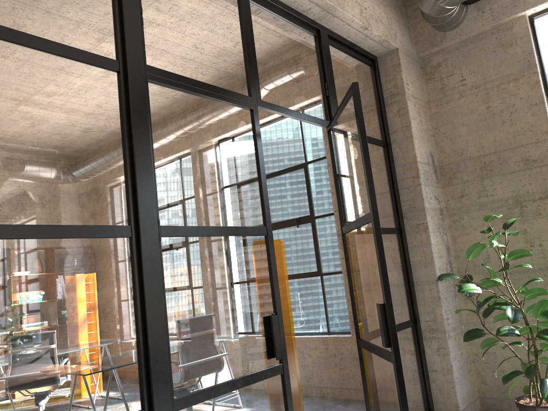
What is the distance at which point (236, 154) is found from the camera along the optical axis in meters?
2.64

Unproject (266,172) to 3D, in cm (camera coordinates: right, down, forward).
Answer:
(-9, -40, 574)

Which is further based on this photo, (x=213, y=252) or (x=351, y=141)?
(x=351, y=141)

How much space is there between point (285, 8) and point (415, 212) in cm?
192

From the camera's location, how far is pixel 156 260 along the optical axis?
2.07 meters

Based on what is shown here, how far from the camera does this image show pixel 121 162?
81.5 inches

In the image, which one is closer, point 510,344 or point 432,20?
point 510,344

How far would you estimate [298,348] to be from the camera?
5231 millimetres

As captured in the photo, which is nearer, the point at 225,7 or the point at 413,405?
the point at 225,7

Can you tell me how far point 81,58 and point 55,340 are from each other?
1149 mm

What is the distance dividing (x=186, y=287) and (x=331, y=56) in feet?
7.52

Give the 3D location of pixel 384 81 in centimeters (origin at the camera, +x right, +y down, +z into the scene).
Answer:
(98, -110, 419)

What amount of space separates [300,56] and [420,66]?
1632 mm

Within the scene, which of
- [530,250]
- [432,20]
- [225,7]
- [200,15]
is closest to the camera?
[200,15]

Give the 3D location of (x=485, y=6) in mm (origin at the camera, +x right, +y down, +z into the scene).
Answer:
(1789, -1689, 4022)

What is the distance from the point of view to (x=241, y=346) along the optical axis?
2.40 meters

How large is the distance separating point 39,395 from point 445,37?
410cm

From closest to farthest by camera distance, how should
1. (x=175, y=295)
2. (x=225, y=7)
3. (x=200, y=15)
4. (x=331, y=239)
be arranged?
(x=175, y=295) → (x=200, y=15) → (x=225, y=7) → (x=331, y=239)

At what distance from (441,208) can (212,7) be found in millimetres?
2601

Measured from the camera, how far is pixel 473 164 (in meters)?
4.09

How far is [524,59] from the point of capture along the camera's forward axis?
3.86 meters

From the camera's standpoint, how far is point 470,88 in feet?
13.6

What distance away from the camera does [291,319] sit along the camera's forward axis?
4.63 m
